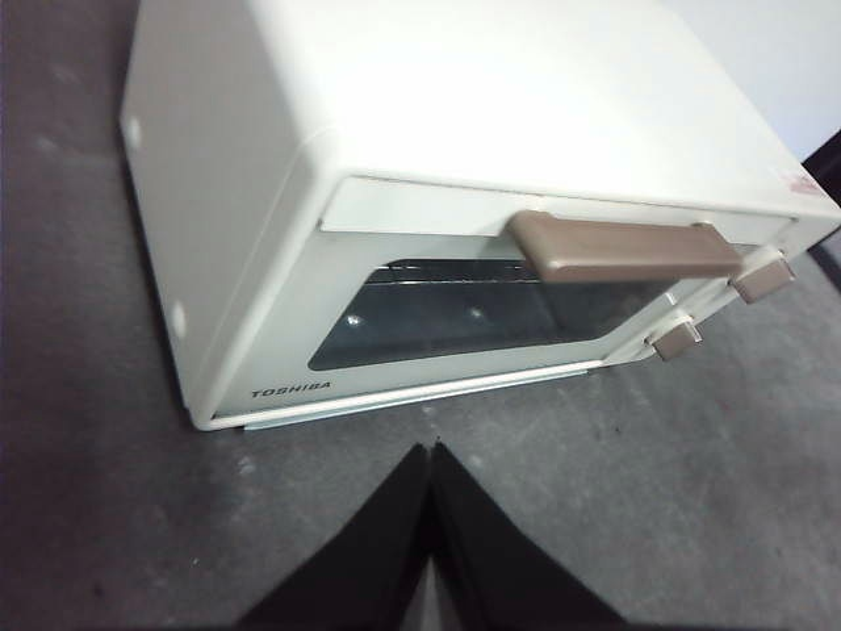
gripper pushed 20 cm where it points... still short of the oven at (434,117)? No
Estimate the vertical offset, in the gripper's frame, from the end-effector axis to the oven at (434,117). Up: 6.3 cm
